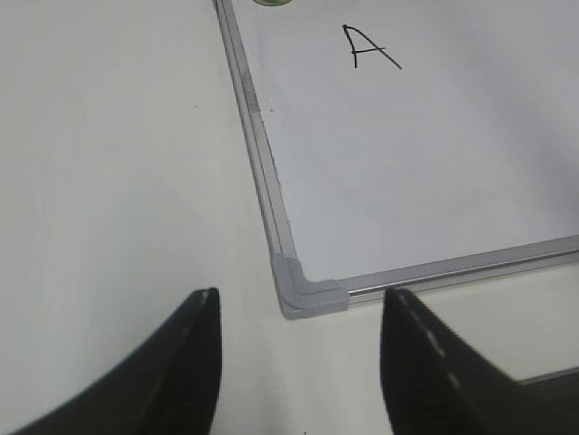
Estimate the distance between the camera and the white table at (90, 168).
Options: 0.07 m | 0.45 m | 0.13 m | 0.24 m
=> 0.45 m
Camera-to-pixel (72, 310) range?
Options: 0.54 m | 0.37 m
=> 0.37 m
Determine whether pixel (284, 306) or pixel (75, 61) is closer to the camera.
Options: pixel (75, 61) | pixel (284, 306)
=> pixel (284, 306)
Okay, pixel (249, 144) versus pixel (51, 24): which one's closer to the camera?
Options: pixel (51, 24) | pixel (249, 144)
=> pixel (249, 144)
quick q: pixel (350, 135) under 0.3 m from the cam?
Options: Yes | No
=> No
